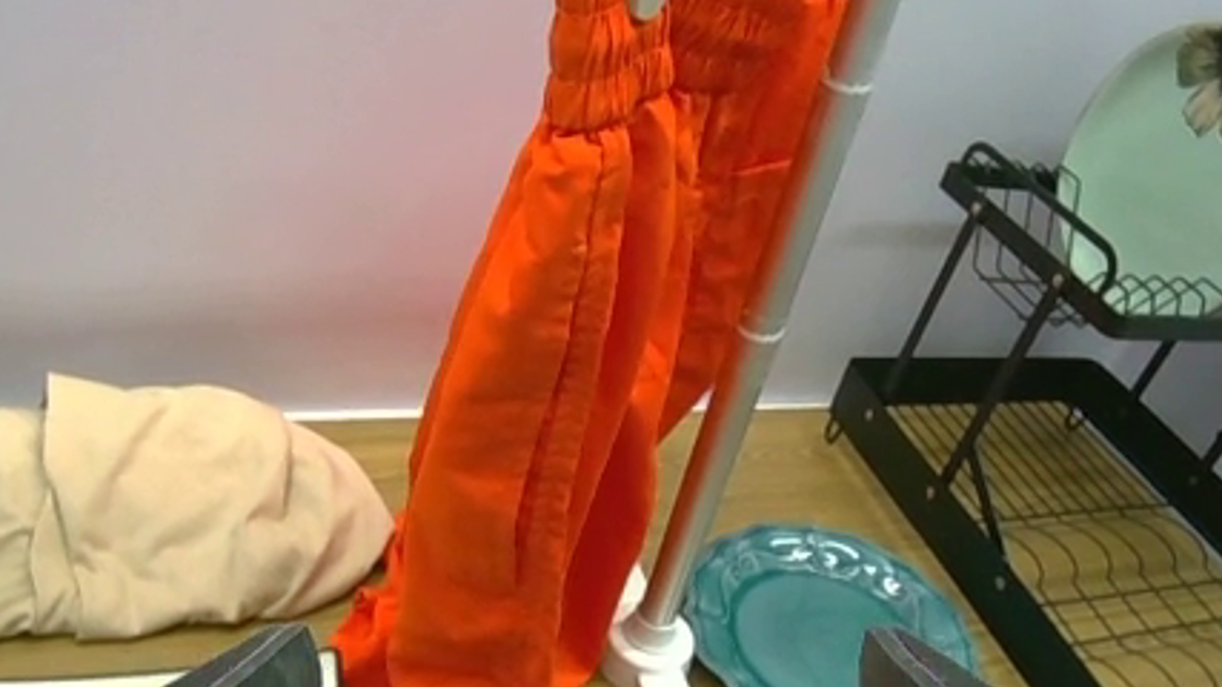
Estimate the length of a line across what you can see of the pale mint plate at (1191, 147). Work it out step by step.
Physical size: about 19.0 cm
Edge pixels: (1189, 27), (1189, 310)
Size in the image = 310 - 27 = 283 px
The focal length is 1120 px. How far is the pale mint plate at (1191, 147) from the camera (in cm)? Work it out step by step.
Distance = focal length * physical size / size in the image = 1120 * 19.0 / 283 = 75.2 cm
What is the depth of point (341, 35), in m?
0.66
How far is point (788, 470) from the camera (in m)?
0.90
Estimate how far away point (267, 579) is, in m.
0.65
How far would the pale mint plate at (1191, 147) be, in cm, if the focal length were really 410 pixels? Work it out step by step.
Distance = focal length * physical size / size in the image = 410 * 19.0 / 283 = 27.5 cm
